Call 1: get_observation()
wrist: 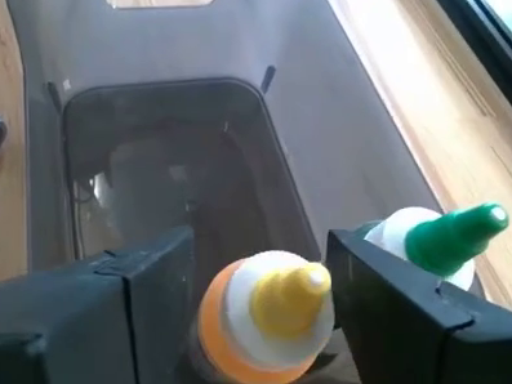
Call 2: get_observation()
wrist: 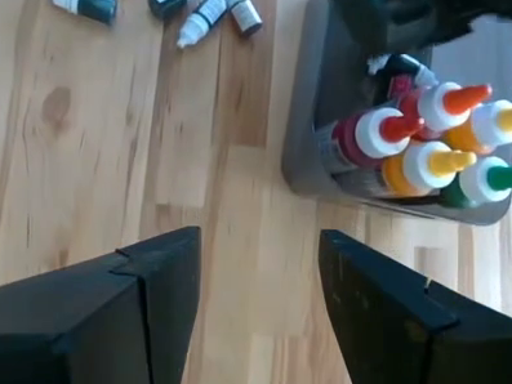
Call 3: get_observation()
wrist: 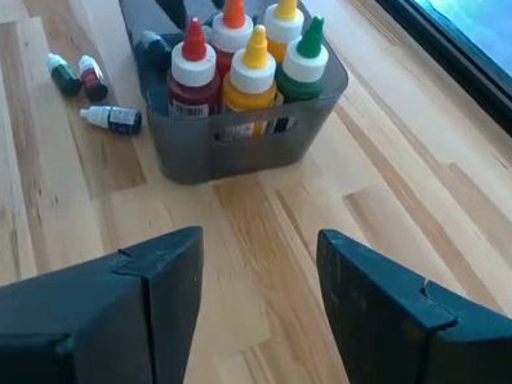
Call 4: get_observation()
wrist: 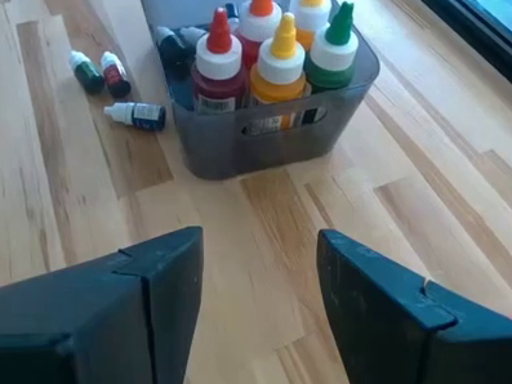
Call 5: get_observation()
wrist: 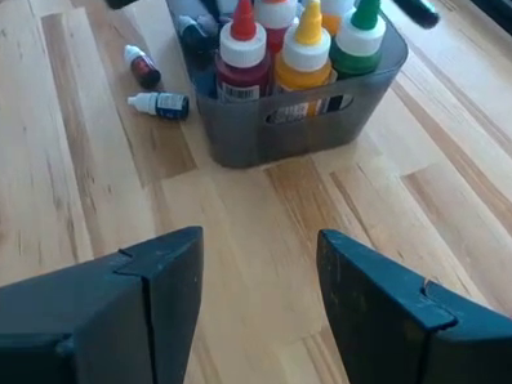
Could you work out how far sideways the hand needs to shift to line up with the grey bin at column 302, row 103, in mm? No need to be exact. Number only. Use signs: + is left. -35
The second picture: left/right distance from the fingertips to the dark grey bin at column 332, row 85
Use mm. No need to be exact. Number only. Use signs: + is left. -75
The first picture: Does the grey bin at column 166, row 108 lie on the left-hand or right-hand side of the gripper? left
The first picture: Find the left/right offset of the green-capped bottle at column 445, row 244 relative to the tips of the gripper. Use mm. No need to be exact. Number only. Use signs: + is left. -43
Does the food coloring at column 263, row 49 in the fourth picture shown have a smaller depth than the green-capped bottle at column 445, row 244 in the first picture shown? no
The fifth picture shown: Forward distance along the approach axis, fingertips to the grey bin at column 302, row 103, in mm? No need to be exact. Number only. 152
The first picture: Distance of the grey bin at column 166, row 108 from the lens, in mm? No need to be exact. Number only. 245
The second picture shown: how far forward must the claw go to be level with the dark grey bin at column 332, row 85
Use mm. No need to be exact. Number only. 245
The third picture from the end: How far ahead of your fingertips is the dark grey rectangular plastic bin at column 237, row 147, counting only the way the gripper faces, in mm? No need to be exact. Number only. 177
